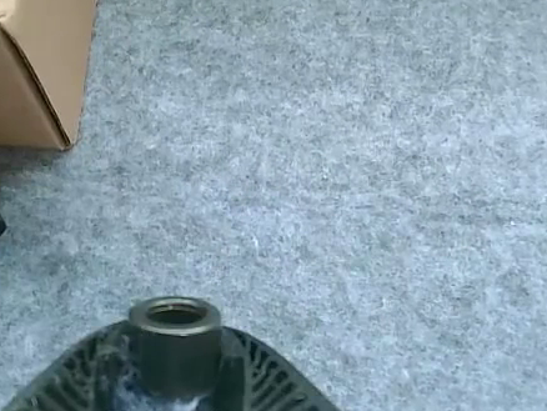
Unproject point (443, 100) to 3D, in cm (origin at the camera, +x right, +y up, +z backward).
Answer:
(6.2, 3.8, -21.1)

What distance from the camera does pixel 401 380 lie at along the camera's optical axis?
174 mm

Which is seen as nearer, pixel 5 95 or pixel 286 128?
pixel 5 95

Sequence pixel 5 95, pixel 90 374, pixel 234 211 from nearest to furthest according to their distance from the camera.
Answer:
pixel 90 374
pixel 5 95
pixel 234 211

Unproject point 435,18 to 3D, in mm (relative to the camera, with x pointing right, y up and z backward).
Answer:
(61, 71, -223)

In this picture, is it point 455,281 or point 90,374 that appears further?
point 455,281

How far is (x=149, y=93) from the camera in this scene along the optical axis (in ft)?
0.690

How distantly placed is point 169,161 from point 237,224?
34 mm

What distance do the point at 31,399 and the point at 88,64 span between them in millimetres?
146

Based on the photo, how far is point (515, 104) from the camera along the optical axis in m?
0.211

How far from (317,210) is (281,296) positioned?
33 millimetres

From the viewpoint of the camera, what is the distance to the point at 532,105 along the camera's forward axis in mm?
211

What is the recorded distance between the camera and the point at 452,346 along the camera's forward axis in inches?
7.02

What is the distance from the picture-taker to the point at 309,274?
0.186 meters

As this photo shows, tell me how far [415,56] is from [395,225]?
0.067 metres

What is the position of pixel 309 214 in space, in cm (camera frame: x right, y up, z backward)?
(1.2, -0.3, -19.4)

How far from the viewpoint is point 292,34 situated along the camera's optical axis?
22.0 cm

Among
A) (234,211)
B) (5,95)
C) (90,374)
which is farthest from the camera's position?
(234,211)

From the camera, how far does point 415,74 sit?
8.45 inches

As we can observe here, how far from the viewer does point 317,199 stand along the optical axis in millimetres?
196

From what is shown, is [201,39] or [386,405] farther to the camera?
[201,39]

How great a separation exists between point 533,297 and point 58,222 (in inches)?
6.26

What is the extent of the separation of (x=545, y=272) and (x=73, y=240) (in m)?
0.156
